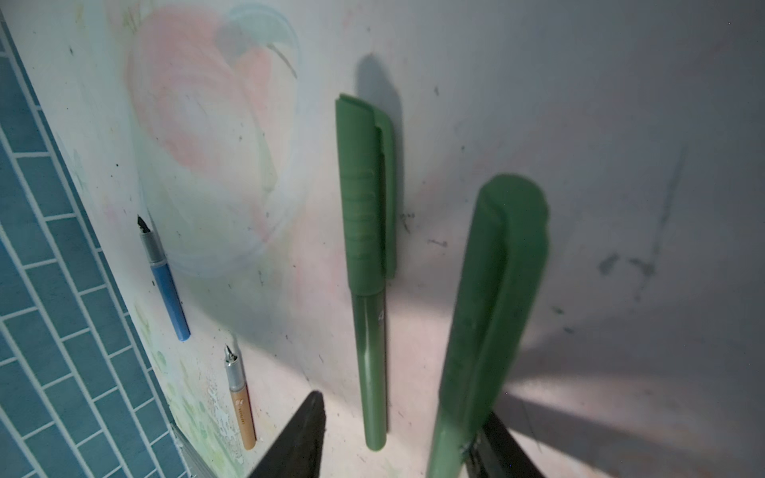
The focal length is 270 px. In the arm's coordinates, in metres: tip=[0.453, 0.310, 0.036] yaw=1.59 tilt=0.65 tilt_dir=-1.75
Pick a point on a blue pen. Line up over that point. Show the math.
Blue pen: pixel (157, 261)
Where the gripper would land: (412, 372)
Error right in the picture ≈ -0.268 m
Error up in the picture ≈ -0.015 m (measured parallel to the ground, though from here the point appears above the landing spot)
Picture right, in the arm's axes = (cos(yaw), sin(yaw)) = (cos(1.59), sin(1.59)) = (-0.019, 1.000)
Picture up, in the arm's axes = (-sin(yaw), cos(yaw)) = (-1.000, -0.019)
Move = error right × picture right + error up × picture up = -0.268 × (-0.019, 1.000) + (-0.015) × (-1.000, -0.019) = (0.020, -0.268) m
Target = tip + move = (0.453, 0.310) + (0.020, -0.268) = (0.473, 0.042) m
Length of the move = √(0.020² + (-0.268)²) = 0.269 m
Already lined up (within 0.02 m)? 0.269 ≥ 0.02, so no
